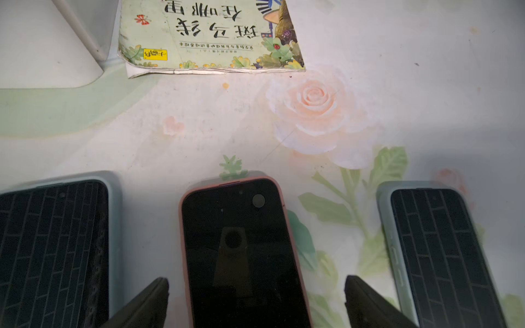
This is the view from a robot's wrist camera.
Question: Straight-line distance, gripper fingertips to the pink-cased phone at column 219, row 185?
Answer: My estimate: 66 mm.

